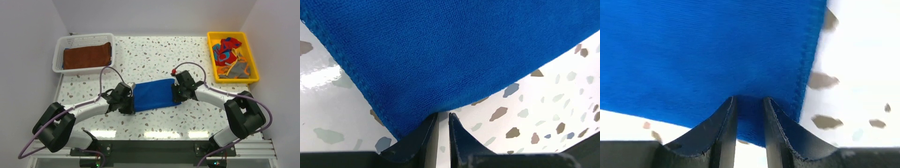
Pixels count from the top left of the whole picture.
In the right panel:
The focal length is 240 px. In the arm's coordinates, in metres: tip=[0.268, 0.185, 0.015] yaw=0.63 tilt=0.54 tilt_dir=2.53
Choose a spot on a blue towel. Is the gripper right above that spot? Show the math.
Blue towel: at (687, 5)
Where the gripper would land: (751, 98)
Gap right in the picture ≈ -0.038 m
Gap up in the picture ≈ 0.058 m
Picture right, in the arm's axes = (cos(yaw), sin(yaw)) = (cos(0.63), sin(0.63)) = (0.808, 0.589)
Picture up, in the arm's axes = (-sin(yaw), cos(yaw)) = (-0.589, 0.808)
Move = gap right × picture right + gap up × picture up = -0.038 × (0.808, 0.589) + 0.058 × (-0.589, 0.808) = (-0.065, 0.024) m
Goal = tip + move = (0.268, 0.185) + (-0.065, 0.024) = (0.203, 0.209) m
Length of the move = √((-0.065)² + 0.024²) = 0.069 m
Lined up (within 0.02 m)? 0.069 ≥ 0.02, so no
